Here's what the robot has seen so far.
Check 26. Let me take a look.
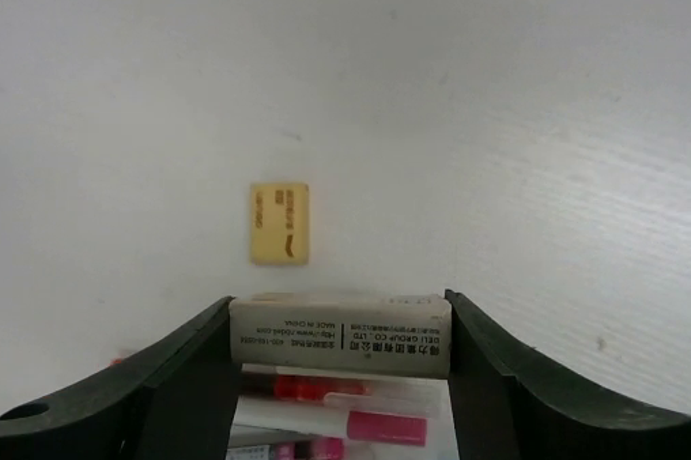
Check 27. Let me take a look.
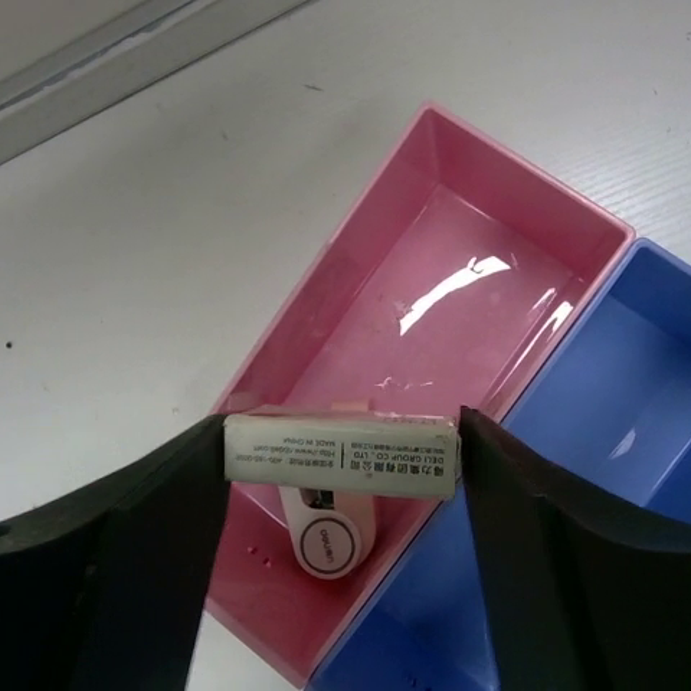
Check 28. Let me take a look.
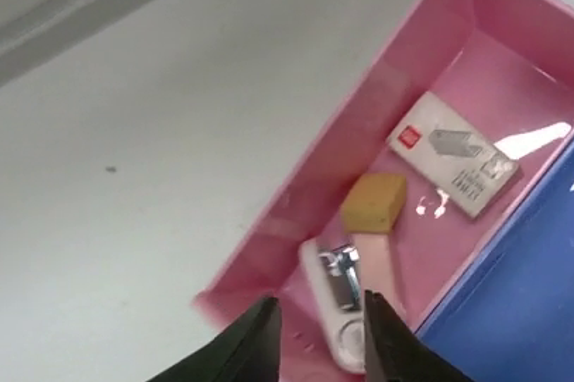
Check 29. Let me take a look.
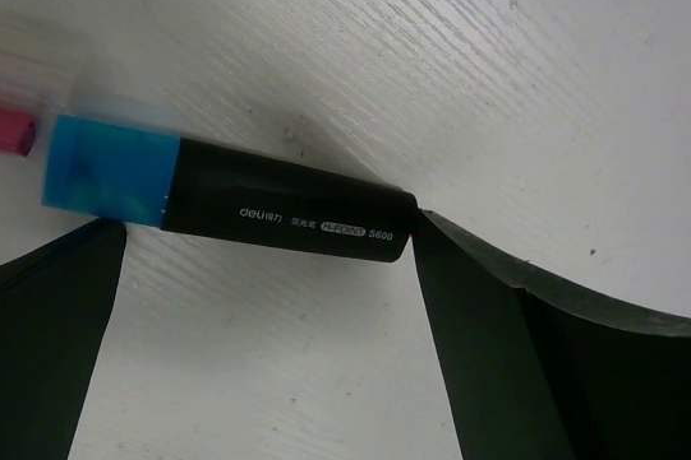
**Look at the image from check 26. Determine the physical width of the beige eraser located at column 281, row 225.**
about 2 cm

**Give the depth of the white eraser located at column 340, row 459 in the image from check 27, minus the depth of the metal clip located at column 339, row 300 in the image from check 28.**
-12 cm

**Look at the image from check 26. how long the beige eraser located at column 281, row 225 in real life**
about 3 cm

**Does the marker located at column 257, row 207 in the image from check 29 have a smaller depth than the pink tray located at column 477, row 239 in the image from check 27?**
yes

